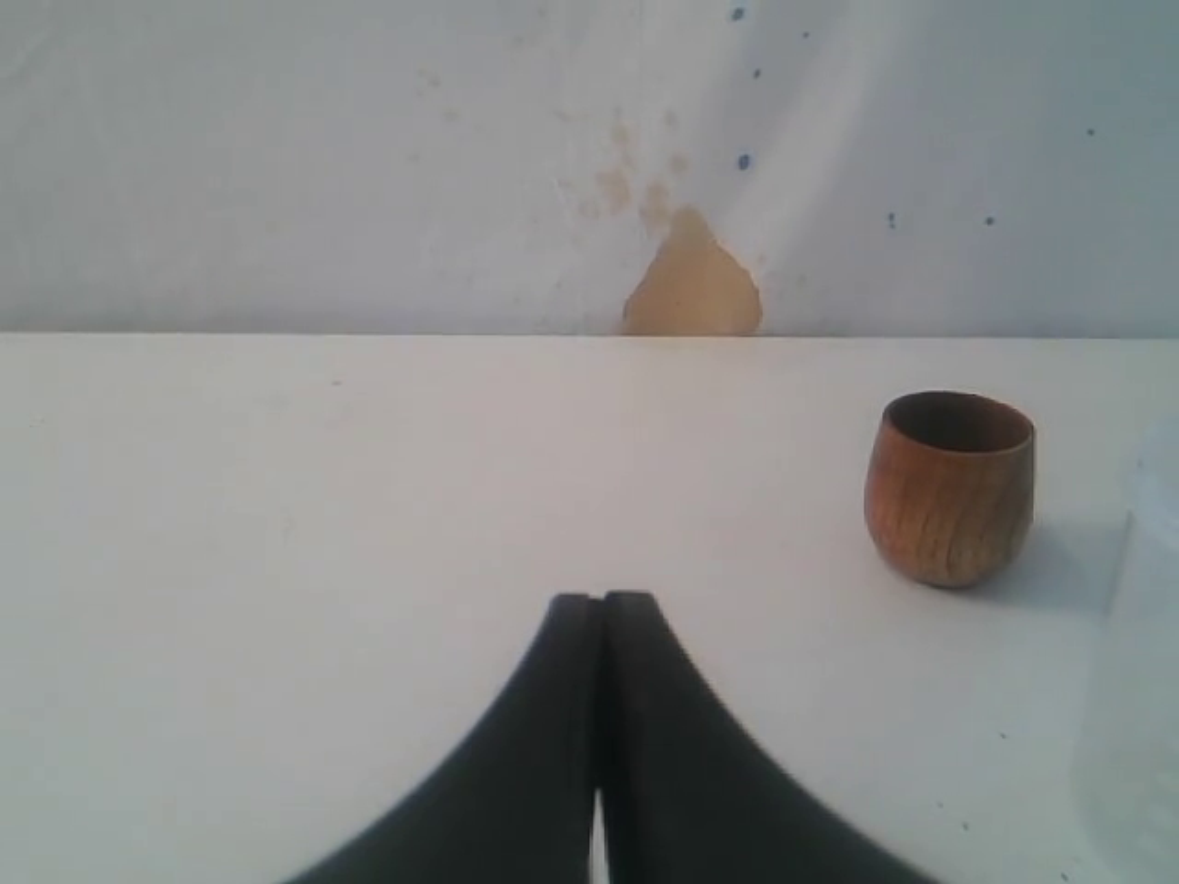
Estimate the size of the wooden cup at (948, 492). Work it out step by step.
Real size ≈ 8.2 cm
Edge pixels: (942, 588), (956, 393)
Apparent size = √((956 − 942)² + (588 − 393)²) = 196 px
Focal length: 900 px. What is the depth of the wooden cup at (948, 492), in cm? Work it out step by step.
Depth = focal length × real size ÷ apparent size = 900 × 8.2 ÷ 196 = 37.7 cm
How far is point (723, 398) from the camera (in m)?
0.555
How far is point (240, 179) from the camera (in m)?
0.646
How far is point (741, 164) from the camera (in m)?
0.613
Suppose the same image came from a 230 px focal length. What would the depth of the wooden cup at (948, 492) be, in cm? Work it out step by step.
Depth = focal length × real size ÷ apparent size = 230 × 8.2 ÷ 196 = 9.6 cm
